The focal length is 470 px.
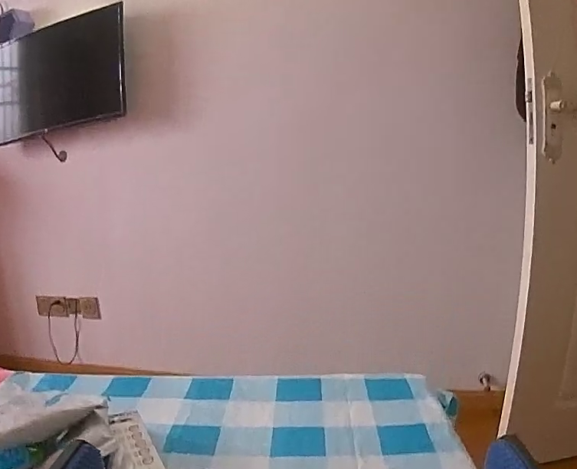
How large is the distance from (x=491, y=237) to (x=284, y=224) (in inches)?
27.04

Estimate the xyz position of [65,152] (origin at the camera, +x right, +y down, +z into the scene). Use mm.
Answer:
(-871, -347, 1703)

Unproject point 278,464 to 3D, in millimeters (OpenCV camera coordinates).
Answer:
(-10, 221, 419)

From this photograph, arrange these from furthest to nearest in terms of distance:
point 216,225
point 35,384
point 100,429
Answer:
1. point 216,225
2. point 35,384
3. point 100,429

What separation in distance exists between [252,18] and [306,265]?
2.847 feet

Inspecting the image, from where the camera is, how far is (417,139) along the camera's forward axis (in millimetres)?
1444

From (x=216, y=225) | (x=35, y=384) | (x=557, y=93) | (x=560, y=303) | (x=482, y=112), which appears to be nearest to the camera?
(x=35, y=384)

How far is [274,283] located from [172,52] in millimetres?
895

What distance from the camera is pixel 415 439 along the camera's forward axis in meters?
0.454

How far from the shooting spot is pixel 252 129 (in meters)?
1.544

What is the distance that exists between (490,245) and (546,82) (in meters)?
0.637

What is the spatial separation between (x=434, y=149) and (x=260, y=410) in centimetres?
114.3

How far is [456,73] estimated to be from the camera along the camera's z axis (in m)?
1.381

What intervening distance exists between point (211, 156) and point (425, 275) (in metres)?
0.818

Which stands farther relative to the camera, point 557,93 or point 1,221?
point 1,221

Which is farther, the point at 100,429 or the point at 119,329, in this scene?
the point at 119,329

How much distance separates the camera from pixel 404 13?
4.527ft

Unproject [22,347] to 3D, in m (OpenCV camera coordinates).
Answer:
(-1.258, 0.485, 1.926)

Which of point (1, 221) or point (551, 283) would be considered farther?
point (1, 221)

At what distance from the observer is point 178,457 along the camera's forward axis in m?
0.427

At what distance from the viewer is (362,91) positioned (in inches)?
57.21

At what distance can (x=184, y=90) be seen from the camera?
156.5cm

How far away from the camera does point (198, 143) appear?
1.588m
